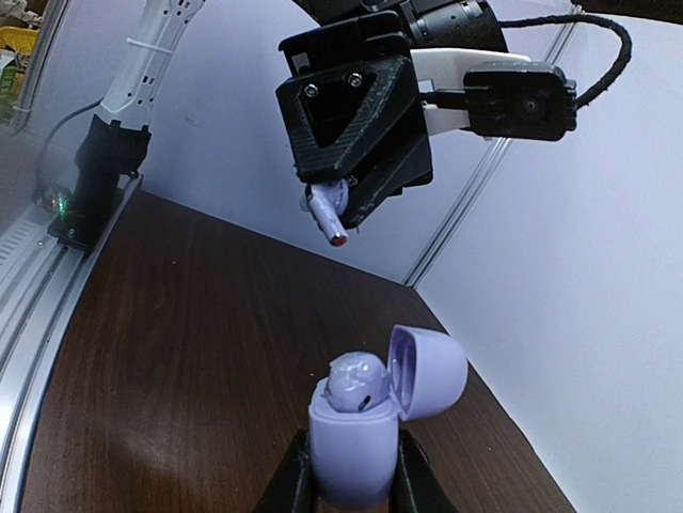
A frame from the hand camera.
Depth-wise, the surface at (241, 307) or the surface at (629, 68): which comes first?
The surface at (241, 307).
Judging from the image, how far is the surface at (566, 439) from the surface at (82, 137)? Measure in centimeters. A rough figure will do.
105 centimeters.
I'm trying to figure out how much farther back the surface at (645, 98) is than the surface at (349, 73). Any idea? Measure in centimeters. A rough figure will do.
39 centimeters.
